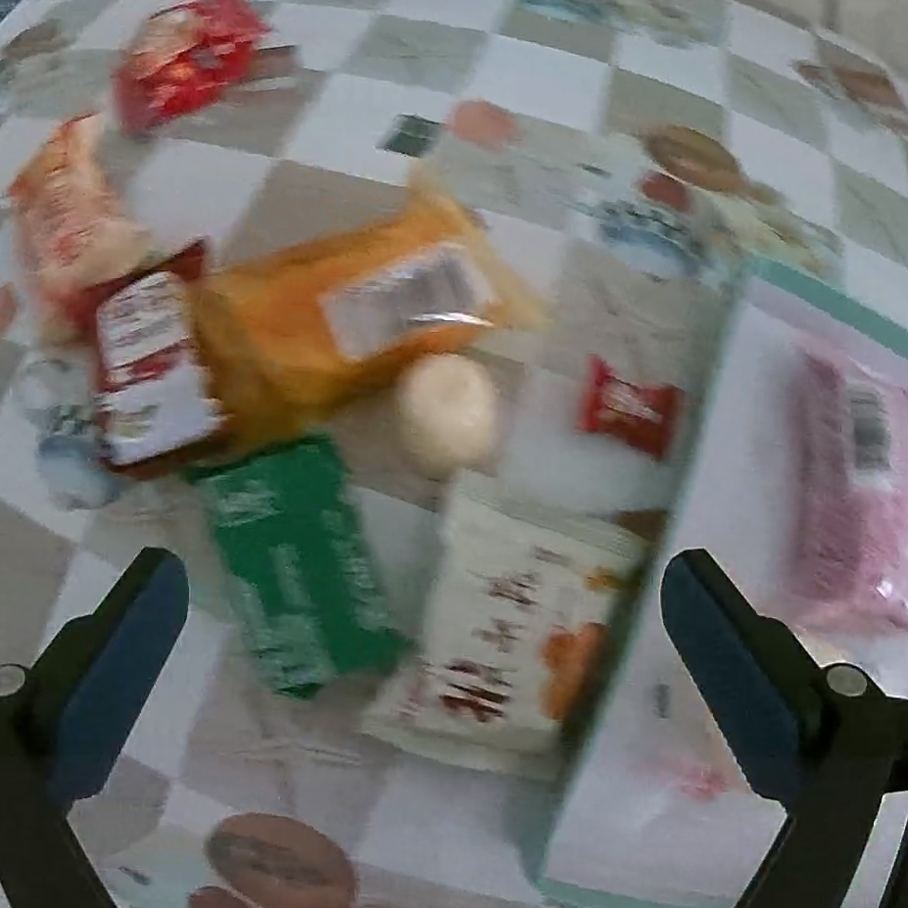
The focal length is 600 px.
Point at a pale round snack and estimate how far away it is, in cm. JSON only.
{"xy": [449, 410], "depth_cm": 17.3}
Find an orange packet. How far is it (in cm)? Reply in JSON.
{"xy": [365, 312], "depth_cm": 17.6}
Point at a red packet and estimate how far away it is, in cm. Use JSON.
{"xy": [189, 58], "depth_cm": 25.1}
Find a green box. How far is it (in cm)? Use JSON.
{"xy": [297, 562], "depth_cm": 16.6}
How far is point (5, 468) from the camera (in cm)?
20.0
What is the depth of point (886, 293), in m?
0.226
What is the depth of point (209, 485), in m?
0.173
